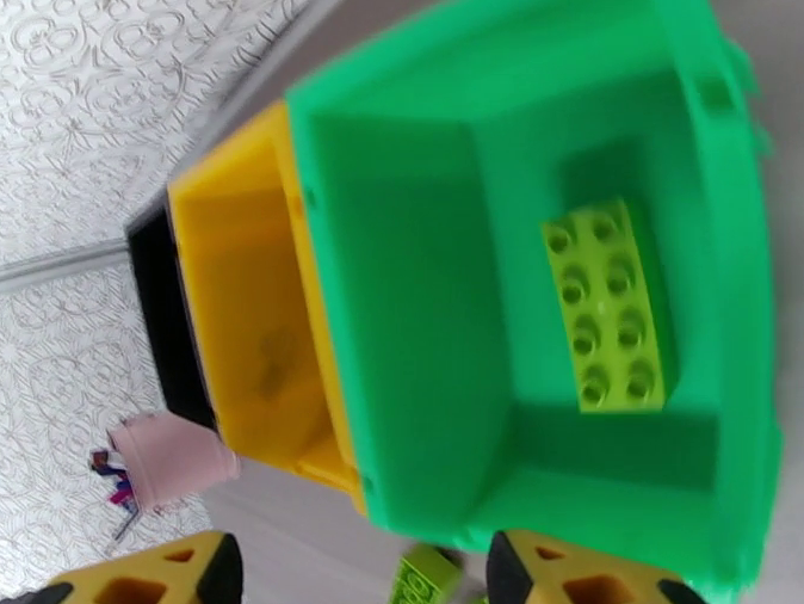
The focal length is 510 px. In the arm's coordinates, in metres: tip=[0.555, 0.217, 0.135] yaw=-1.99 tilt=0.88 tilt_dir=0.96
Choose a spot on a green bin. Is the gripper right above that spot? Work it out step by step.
Green bin: pixel (413, 299)
Spot straight below the gripper: (598, 402)
Error right in the image ≈ -0.057 m
Error up in the image ≈ 0.026 m
Image right, in the arm's axes = (cos(yaw), sin(yaw)) = (cos(-1.99), sin(-1.99)) = (-0.407, -0.913)
Image up, in the arm's axes = (-sin(yaw), cos(yaw)) = (0.913, -0.407)
Move = error right × image right + error up × image up = -0.057 × (-0.407, -0.913) + 0.026 × (0.913, -0.407) = (0.047, 0.041) m
New position = tip + move = (0.555, 0.217) + (0.047, 0.041) = (0.602, 0.258) m
Length of the move = √(0.047² + 0.041²) = 0.062 m
Lined up (within 0.02 m)? 0.062 ≥ 0.02, so no
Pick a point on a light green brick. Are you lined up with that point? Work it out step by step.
Light green brick: pixel (612, 304)
Spot straight below the gripper: (598, 402)
Error right in the image ≈ -0.002 m
Error up in the image ≈ 0.031 m
Image right, in the arm's axes = (cos(yaw), sin(yaw)) = (cos(-1.99), sin(-1.99)) = (-0.407, -0.913)
Image up, in the arm's axes = (-sin(yaw), cos(yaw)) = (0.913, -0.407)
Move = error right × image right + error up × image up = -0.002 × (-0.407, -0.913) + 0.031 × (0.913, -0.407) = (0.029, -0.011) m
New position = tip + move = (0.555, 0.217) + (0.029, -0.011) = (0.584, 0.206) m
Length of the move = √(0.029² + (-0.011)²) = 0.031 m
Lined up (within 0.02 m)? 0.031 ≥ 0.02, so no
